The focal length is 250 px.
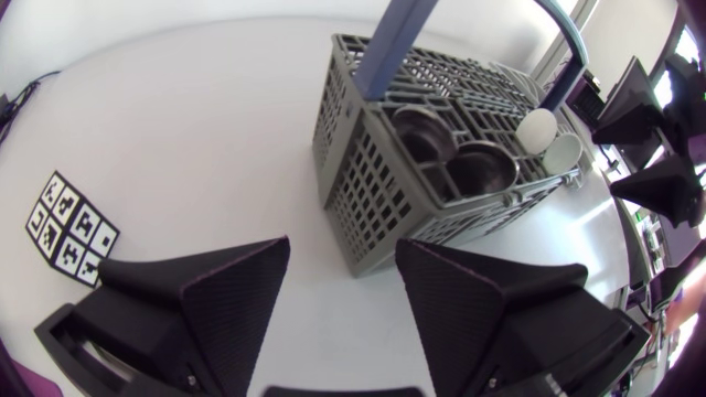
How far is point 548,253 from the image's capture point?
0.252m

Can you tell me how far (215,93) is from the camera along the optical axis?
0.264 meters

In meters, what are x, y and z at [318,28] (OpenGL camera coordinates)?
(-0.049, 0.309, -0.440)

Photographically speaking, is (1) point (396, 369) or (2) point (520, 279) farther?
(1) point (396, 369)

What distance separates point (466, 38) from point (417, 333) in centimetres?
93.2

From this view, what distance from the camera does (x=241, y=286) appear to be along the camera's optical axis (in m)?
0.064

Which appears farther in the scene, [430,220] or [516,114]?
[516,114]

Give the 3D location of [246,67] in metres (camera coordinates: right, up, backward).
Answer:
(-0.134, 0.157, -0.307)

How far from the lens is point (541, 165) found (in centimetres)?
14.0

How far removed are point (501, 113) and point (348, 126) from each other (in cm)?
12.5

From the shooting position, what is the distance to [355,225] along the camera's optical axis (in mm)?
154

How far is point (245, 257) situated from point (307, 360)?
12.4 cm

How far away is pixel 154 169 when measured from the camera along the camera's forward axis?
7.44 inches

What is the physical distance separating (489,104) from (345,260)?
6.53 inches

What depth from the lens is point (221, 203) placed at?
0.628 ft

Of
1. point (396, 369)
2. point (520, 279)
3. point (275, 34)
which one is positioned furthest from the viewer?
point (275, 34)

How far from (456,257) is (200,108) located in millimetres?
285

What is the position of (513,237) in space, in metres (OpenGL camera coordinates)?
(0.211, -0.071, -0.251)

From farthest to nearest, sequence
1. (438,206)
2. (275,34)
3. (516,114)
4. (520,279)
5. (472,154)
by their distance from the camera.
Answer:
(275,34) > (516,114) > (472,154) > (438,206) > (520,279)

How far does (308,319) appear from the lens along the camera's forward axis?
158 mm

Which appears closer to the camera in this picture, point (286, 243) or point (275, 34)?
point (286, 243)

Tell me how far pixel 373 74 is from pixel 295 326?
167 mm

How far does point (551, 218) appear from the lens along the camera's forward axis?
0.295 metres
